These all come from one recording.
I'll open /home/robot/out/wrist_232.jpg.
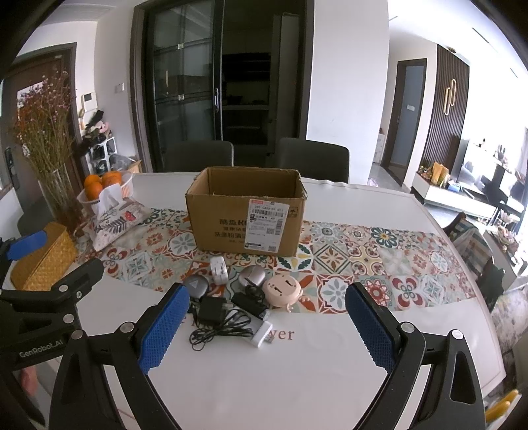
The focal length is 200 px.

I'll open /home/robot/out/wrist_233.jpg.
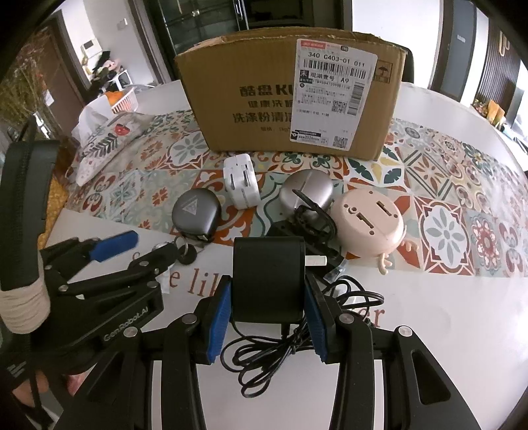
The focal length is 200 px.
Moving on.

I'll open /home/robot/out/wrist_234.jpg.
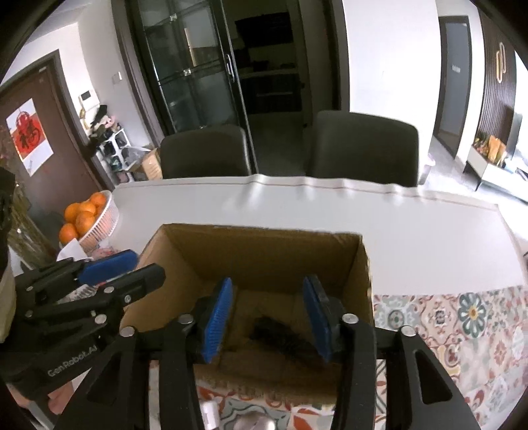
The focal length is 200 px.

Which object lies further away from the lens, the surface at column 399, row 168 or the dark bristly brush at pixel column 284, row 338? surface at column 399, row 168
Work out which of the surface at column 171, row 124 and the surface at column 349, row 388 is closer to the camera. surface at column 349, row 388
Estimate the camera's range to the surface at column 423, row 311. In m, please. 0.240
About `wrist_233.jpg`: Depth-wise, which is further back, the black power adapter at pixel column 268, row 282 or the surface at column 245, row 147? surface at column 245, row 147
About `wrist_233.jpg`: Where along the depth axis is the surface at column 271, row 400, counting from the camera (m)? 0.127
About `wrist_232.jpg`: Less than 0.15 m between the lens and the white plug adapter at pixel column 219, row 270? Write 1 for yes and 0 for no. 0
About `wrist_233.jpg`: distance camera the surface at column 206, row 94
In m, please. 0.188
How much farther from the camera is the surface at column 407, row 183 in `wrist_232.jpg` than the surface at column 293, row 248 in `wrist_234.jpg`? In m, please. 2.269
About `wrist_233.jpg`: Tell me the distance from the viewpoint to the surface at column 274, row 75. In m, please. 0.161
